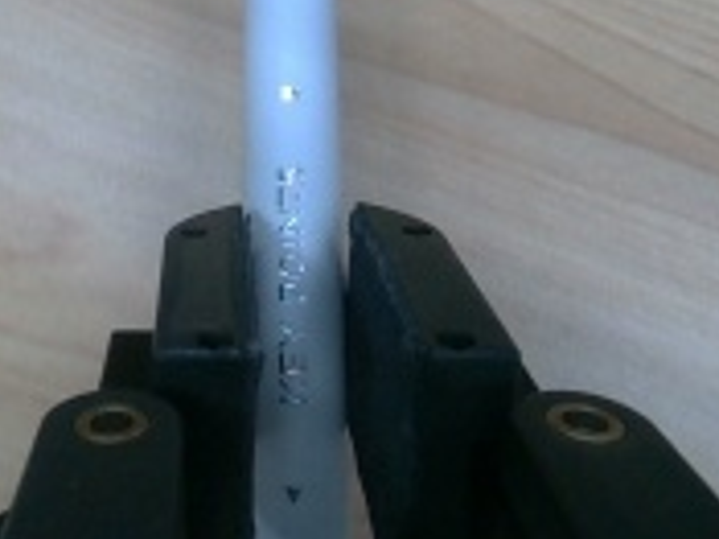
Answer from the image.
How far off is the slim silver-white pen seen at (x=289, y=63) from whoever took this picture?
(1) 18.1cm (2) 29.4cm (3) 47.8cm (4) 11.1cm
(4)
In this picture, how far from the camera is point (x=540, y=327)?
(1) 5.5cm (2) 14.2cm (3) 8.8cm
(2)
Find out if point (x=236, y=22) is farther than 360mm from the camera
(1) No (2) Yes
(1)
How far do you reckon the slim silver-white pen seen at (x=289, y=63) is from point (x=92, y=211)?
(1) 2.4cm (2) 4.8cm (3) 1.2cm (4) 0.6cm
(2)
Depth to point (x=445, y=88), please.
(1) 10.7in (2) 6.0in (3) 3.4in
(2)
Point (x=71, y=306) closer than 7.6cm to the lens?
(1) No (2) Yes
(1)
